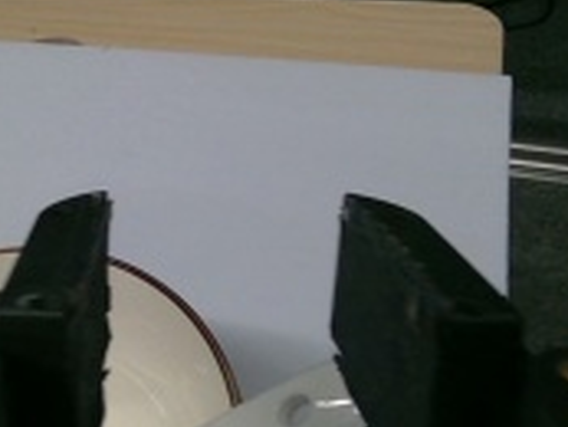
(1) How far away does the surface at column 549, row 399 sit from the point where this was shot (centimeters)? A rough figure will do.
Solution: 7 centimetres
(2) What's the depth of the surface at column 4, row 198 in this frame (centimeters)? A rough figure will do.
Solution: 29 centimetres
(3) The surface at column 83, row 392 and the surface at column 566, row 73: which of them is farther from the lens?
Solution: The surface at column 566, row 73
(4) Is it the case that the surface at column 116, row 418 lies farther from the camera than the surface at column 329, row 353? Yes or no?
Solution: No
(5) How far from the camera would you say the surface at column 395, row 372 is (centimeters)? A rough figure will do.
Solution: 8 centimetres
